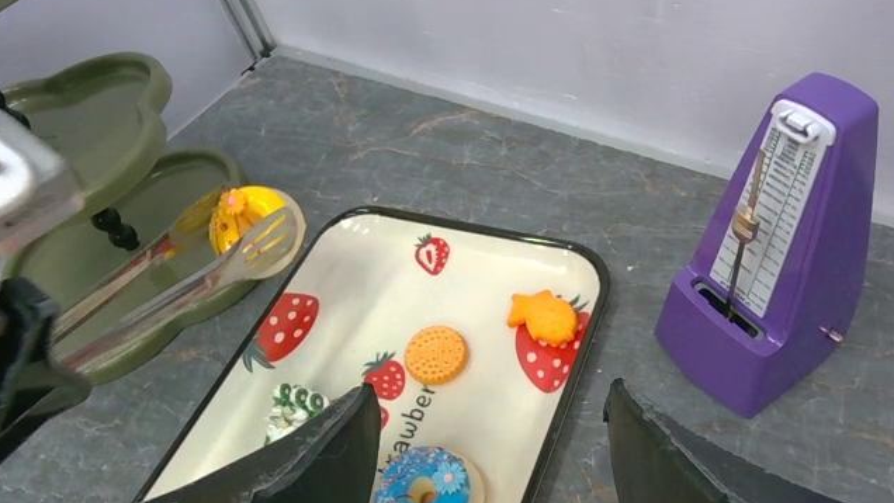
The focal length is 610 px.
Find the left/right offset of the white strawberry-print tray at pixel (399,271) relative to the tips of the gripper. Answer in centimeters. 8.3 left
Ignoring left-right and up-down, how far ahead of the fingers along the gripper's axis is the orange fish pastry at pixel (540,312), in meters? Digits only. 0.213
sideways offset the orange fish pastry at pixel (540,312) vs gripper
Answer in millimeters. 32 right
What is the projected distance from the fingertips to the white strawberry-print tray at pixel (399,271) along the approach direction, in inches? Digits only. 11.2
